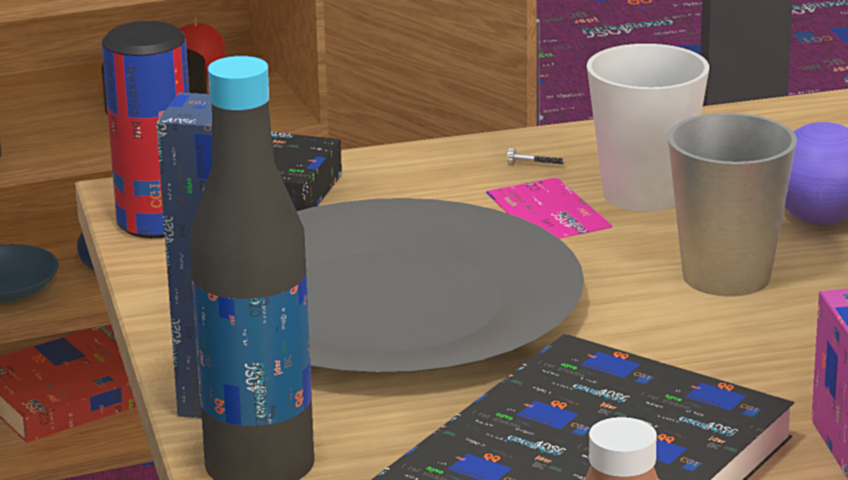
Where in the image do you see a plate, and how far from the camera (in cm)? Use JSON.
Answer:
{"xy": [429, 283], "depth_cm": 150.8}

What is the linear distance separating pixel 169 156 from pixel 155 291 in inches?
8.99

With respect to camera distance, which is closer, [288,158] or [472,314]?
[472,314]

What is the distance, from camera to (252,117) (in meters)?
1.23

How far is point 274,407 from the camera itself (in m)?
1.28

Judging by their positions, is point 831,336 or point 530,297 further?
point 530,297

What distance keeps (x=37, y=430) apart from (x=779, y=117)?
1.17 metres

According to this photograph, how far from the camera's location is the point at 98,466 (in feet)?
8.60

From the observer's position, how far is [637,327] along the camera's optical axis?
4.788 feet

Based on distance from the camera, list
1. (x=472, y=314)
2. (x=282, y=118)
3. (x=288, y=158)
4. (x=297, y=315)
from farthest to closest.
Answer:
(x=282, y=118), (x=288, y=158), (x=472, y=314), (x=297, y=315)

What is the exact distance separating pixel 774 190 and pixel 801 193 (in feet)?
0.30

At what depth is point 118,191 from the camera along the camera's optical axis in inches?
62.00

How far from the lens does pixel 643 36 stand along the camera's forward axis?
376.1 cm

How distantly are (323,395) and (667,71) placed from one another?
37.9cm

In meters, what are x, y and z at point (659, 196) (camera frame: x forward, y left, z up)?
(1.600, -0.155, 0.029)

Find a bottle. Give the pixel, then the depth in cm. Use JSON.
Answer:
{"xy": [250, 293], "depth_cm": 124.9}

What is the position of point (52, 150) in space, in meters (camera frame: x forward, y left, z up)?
(2.494, 0.381, 0.092)

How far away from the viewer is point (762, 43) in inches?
123.74

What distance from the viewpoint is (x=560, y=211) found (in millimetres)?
1606
